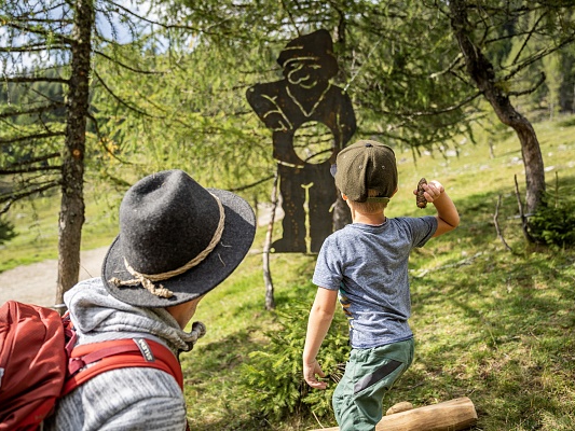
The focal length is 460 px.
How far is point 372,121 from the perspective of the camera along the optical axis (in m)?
7.11

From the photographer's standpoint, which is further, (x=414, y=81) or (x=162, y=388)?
(x=414, y=81)

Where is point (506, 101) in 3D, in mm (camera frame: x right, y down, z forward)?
(2913, -1515, 6145)

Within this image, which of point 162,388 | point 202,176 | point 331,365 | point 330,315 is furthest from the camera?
point 202,176

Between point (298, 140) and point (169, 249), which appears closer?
point (169, 249)

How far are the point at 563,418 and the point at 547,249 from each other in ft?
11.6

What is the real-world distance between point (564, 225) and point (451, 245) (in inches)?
81.8

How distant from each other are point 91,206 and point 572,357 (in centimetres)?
4077

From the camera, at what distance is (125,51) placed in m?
5.34

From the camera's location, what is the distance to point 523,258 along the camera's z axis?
6029 mm

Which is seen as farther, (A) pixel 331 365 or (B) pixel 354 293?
(A) pixel 331 365

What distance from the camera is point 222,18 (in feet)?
19.2

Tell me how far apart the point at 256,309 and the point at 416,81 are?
13.5 ft

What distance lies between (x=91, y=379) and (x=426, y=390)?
309 centimetres

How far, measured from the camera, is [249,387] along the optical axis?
12.5ft

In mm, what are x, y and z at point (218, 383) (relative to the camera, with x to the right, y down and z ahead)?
(-734, 1782, 4871)

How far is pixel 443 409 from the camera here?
311 cm

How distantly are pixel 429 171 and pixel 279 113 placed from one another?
2058cm

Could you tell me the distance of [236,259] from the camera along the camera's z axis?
1.55m

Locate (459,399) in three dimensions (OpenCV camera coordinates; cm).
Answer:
(119, 128, 321)

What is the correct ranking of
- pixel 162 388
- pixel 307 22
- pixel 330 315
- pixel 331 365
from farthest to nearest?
1. pixel 307 22
2. pixel 331 365
3. pixel 330 315
4. pixel 162 388

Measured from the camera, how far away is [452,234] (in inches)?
326

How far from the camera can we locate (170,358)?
1384 mm
